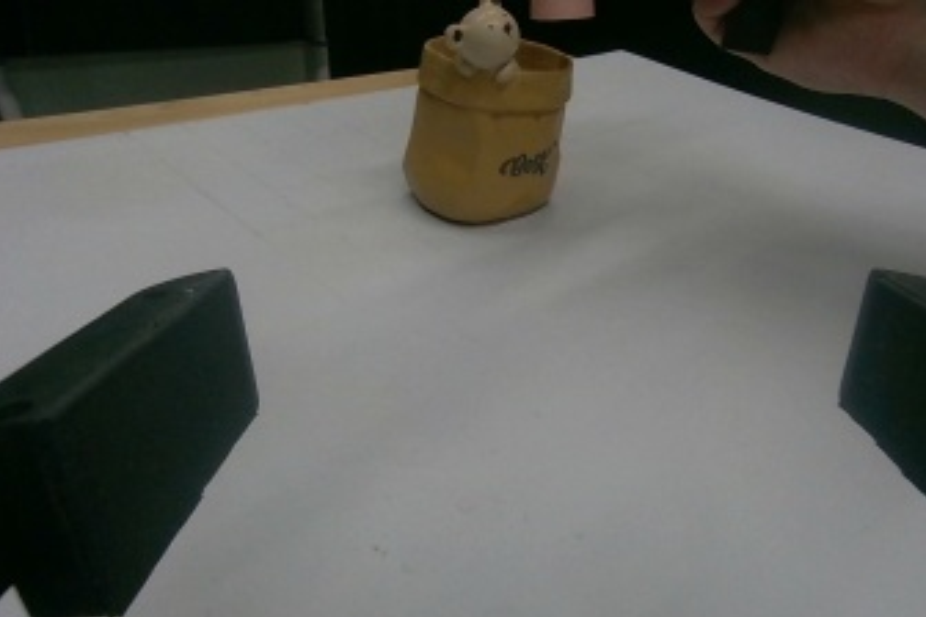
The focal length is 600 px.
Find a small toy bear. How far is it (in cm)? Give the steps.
Location: (483, 37)
Endpoints: (447, 42), (519, 42)
Span in the image = 519 - 447 = 72 px
Physical span: about 3.1 cm
Distance from the camera = focal length * physical span / span in the image = 600 * 3.1 / 72 = 25.8 cm
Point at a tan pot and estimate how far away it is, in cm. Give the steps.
Location: (486, 125)
Endpoints: (413, 119), (558, 141)
Span in the image = sqrt((558 - 413)^2 + (141 - 119)^2) = 147 px
Physical span: about 7.4 cm
Distance from the camera = focal length * physical span / span in the image = 600 * 7.4 / 147 = 30.2 cm
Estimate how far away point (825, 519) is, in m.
0.190
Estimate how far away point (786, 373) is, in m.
0.249
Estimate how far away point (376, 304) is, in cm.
25.1
